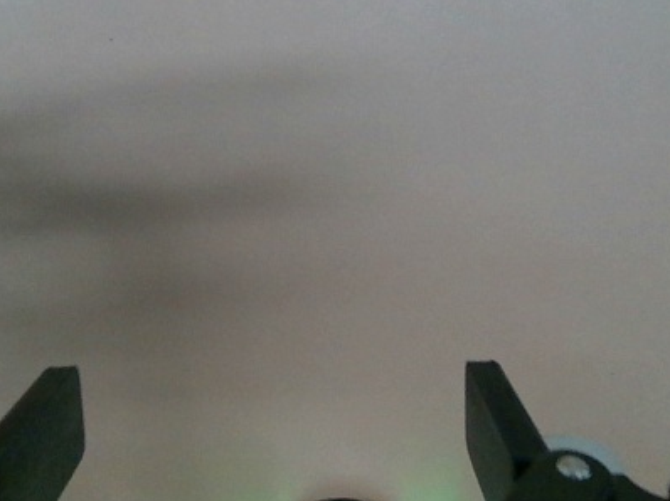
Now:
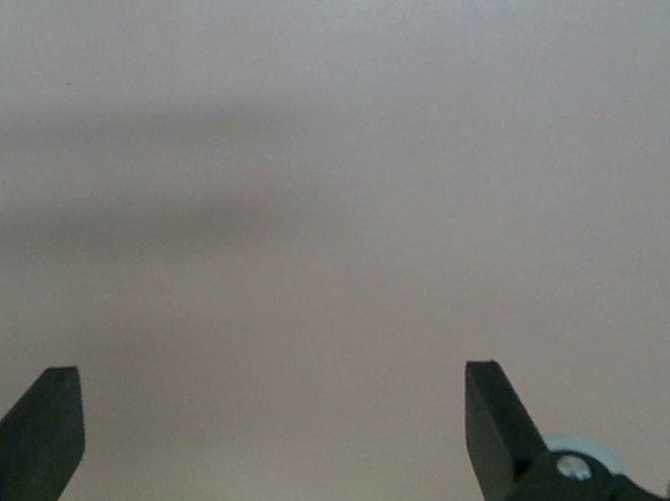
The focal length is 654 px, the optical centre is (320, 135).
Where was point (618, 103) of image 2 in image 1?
out of view
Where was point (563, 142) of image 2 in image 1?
[626, 93]
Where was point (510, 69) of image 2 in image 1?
[570, 16]
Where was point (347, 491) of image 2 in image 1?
[396, 447]
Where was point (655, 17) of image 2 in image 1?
out of view
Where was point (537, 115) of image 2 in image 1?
[599, 65]
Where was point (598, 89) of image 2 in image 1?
[666, 37]
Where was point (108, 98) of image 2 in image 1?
[151, 53]
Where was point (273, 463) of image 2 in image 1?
[322, 417]
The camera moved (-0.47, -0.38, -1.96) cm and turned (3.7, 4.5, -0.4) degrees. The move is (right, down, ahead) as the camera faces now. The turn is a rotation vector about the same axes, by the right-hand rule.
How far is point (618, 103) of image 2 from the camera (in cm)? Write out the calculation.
In image 1: out of view, so can't triangulate
Estimated depth ≈ 63.5 cm
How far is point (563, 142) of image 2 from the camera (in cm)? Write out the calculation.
In image 1: (626, 93)
Lens distortion: small
With the camera's turn undone = (626, 93) rotated by (-3.7, -4.5, 0.4) degrees = (565, 138)
Parallax in y = 138 - 142 = -4 px, too small to triangulate
Estimated depth ≈ 64.1 cm
